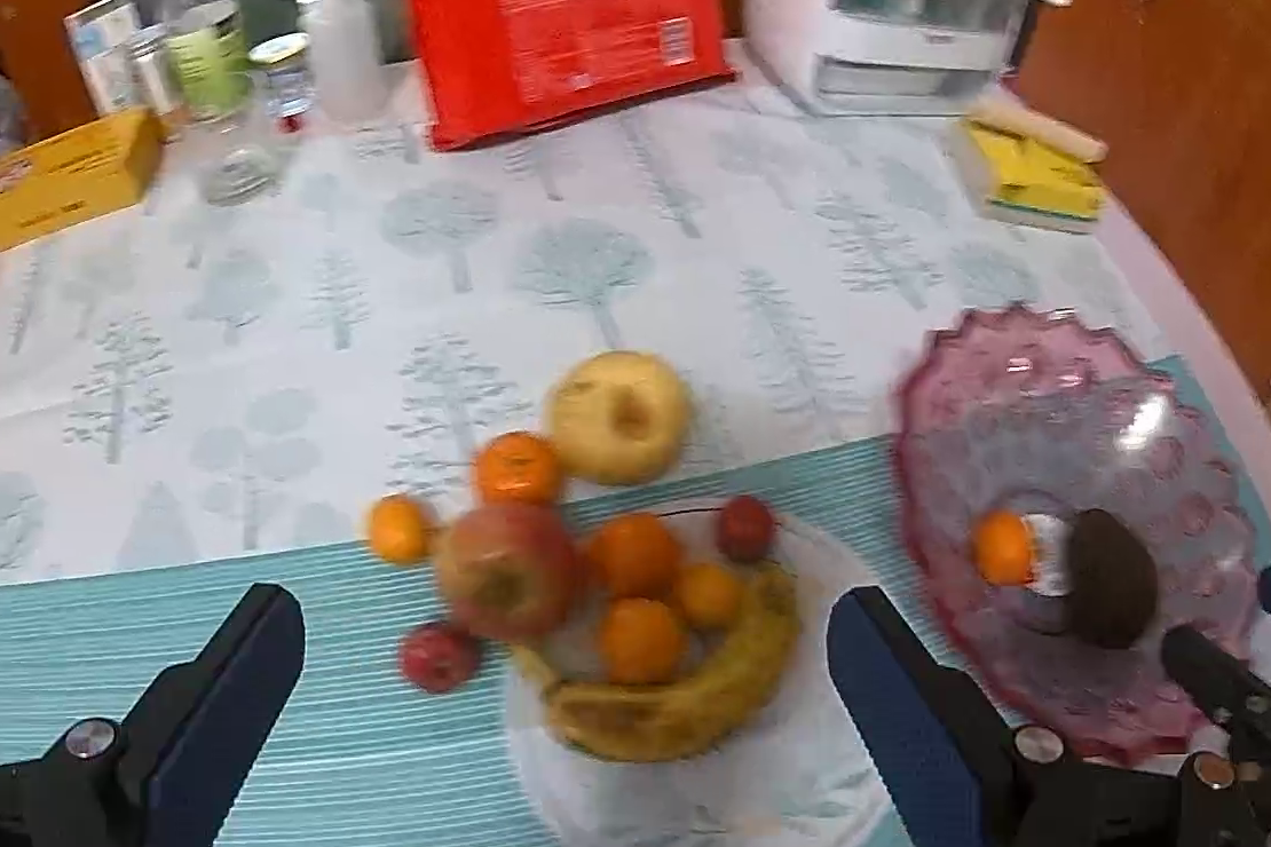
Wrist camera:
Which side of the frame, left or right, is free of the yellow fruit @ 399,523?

Right.

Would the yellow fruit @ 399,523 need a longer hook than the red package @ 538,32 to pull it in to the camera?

No.

